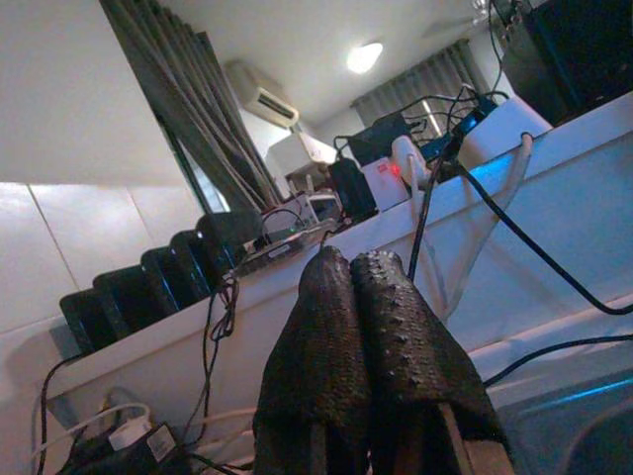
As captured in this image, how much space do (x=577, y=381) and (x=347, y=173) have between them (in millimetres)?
349

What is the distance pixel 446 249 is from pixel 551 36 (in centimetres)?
30.9

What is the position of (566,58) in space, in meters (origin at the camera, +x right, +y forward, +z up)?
(0.312, 0.494, 0.228)

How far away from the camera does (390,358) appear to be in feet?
0.20

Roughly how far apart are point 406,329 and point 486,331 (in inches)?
17.71

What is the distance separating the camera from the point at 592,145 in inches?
15.82

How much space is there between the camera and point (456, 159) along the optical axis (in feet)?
1.46

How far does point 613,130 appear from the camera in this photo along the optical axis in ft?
1.29

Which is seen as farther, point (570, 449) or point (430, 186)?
point (430, 186)

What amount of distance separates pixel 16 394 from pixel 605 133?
87.1 centimetres

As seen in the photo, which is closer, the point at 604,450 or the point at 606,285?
the point at 604,450

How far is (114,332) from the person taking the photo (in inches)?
27.12

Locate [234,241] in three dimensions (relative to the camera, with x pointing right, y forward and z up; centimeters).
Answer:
(-12.9, 62.7, -0.2)

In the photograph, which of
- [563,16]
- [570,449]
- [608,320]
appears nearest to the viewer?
[570,449]

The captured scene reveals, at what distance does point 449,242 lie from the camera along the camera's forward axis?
454 mm

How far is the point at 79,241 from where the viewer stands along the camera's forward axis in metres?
0.85

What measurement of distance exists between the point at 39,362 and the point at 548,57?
0.90 meters

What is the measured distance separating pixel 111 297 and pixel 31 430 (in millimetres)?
230

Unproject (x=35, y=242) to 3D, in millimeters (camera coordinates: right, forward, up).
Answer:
(-542, 767, -4)

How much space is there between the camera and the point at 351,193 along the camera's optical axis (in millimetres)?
542

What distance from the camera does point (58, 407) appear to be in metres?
0.67

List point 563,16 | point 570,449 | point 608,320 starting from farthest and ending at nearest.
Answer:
point 563,16 > point 608,320 > point 570,449

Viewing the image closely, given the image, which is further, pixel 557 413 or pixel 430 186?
pixel 430 186
